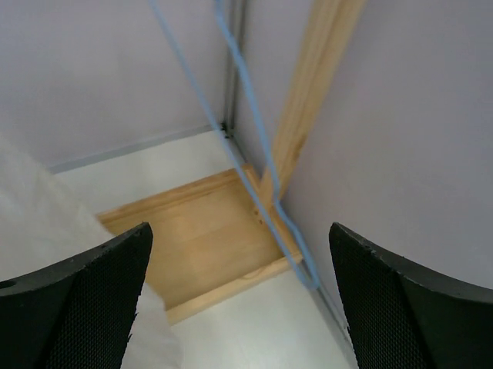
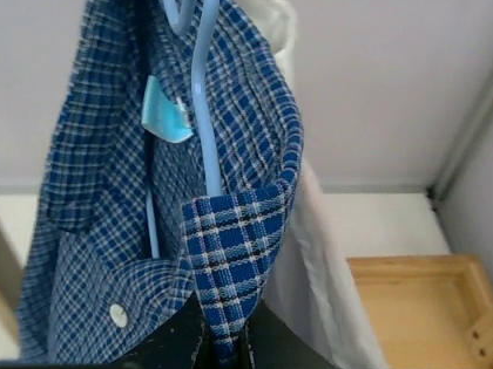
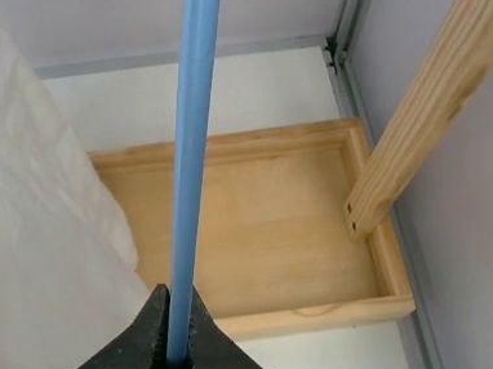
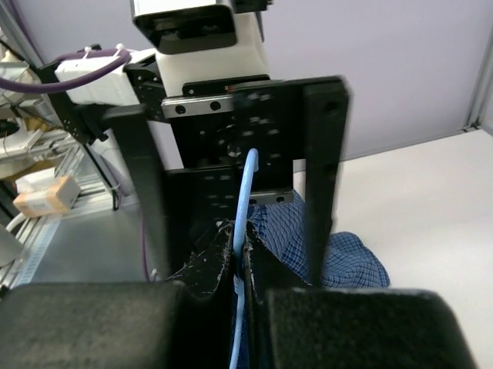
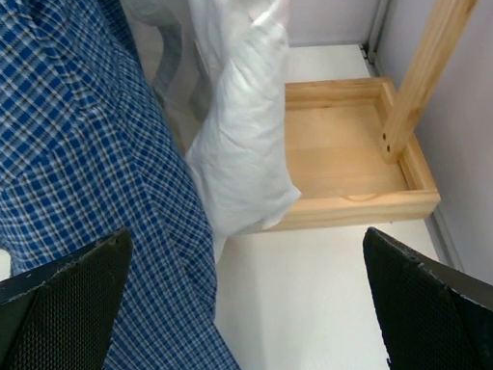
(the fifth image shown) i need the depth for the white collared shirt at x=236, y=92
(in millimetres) 206
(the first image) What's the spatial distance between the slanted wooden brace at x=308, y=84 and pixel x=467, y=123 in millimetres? 153
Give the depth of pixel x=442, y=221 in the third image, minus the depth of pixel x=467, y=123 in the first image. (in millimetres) 284
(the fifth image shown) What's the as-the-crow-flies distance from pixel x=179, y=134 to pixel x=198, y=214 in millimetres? 197
